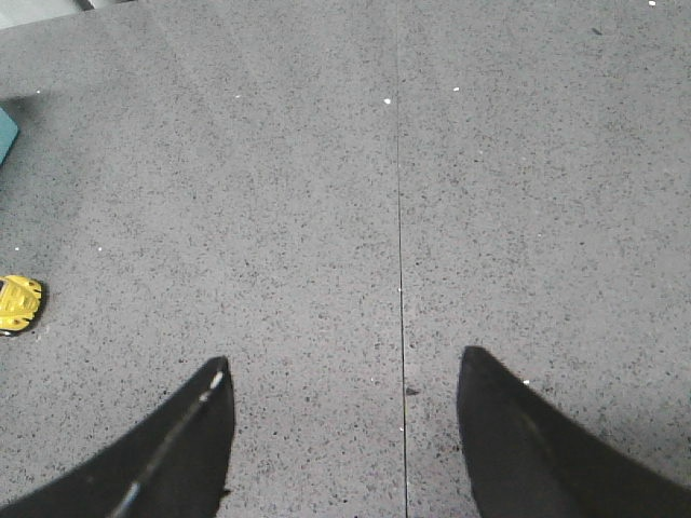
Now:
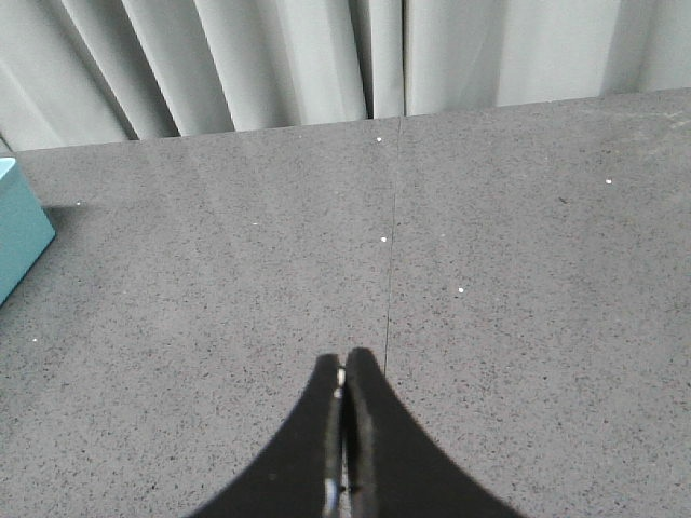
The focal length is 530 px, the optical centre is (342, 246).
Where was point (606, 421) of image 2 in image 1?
[653, 285]
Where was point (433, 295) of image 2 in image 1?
[449, 161]
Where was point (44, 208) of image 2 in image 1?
[2, 103]
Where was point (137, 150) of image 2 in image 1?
[93, 21]
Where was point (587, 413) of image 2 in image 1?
[632, 279]
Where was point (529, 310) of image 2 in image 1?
[561, 167]
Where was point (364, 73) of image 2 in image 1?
out of view
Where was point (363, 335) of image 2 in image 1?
[372, 214]
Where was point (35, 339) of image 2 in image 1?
[17, 248]
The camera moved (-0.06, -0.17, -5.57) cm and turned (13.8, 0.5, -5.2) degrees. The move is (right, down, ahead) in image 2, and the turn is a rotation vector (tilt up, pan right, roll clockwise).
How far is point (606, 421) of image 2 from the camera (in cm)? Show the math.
Match in image 1: (653, 285)
Lens distortion: small
With the camera's turn undone = (653, 285) rotated by (-13.8, -0.5, 5.2) degrees = (653, 448)
Parallax in x = 653 − 606 = 47 px
Pixels from centre = 653 − 342 = 311 px
Depth = (focal length × move right − pixels from centre × move ahead) / parallax = (530 × (-0.06) − 311 × (-5.57)) / 47 = (-31.8 − (-1732.27)) / 47 = 1700.47 / 47 = 36.2 cm
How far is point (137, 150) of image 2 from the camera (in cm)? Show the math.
Match in image 1: (93, 21)
Lens distortion: small
With the camera's turn undone = (93, 21) rotated by (-13.8, -0.5, 5.2) degrees = (120, 140)
Parallax in x = 120 − 137 = -17 px
Pixels from centre = 120 − 342 = -222 px
Depth = (focal length × move right − pixels from centre × move ahead) / parallax = (530 × (-0.06) − (-222) × (-5.57)) / (-17) = (-31.8 − 1236.54) / (-17) = -1268.34 / (-17) = 74.6 cm
